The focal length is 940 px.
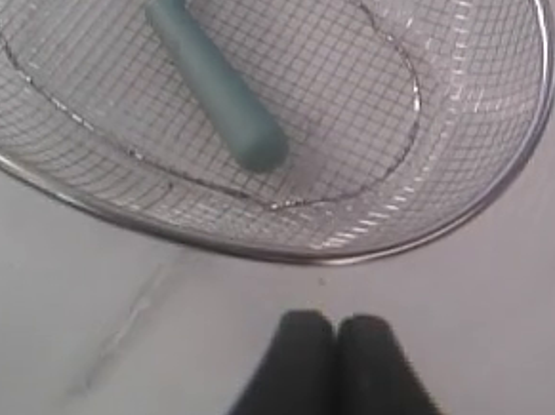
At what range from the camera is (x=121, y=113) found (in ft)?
1.397

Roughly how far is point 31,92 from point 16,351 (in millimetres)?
117

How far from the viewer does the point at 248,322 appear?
15.40 inches

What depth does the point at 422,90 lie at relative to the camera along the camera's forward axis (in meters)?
0.427

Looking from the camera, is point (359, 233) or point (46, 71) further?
point (46, 71)

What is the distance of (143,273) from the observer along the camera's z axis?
1.309ft

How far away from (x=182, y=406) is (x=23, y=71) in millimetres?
170

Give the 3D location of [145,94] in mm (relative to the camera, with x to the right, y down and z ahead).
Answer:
(-60, -52, 430)

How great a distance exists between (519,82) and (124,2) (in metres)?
0.193

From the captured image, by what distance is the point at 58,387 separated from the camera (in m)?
0.381

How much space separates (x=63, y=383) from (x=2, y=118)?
11.6cm

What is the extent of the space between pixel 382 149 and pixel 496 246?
6.6 centimetres

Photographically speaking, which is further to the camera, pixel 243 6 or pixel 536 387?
pixel 243 6

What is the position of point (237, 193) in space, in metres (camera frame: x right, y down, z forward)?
(-0.017, -0.006, 0.409)

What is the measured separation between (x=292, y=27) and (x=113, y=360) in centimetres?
17.3

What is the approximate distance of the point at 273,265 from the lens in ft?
1.312

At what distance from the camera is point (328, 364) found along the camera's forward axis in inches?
4.04

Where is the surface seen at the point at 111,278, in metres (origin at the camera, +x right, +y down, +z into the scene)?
(-0.068, 0.029, 0.398)

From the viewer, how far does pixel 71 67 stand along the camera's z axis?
0.436 m

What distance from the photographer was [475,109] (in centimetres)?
40.6
